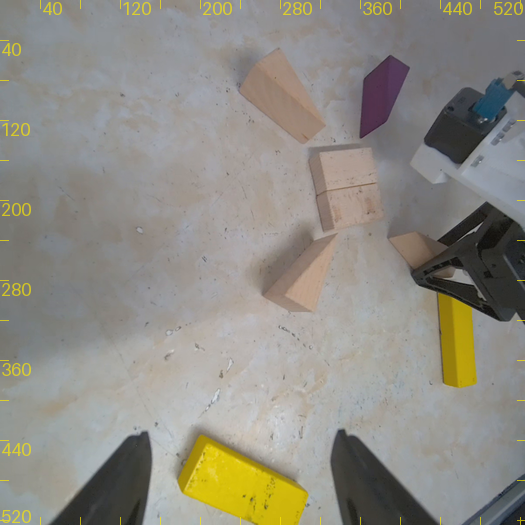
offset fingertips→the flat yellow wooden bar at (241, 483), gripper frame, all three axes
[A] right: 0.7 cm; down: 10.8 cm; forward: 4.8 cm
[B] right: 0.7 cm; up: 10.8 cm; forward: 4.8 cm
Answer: [A]
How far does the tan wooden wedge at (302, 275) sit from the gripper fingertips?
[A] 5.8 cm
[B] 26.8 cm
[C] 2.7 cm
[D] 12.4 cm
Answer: [D]
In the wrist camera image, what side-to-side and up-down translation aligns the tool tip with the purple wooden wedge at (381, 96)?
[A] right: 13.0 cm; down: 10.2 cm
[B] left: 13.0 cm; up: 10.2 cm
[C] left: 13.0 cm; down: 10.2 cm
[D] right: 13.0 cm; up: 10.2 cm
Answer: [D]
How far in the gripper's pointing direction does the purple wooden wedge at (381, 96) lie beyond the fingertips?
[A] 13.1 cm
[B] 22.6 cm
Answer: [B]
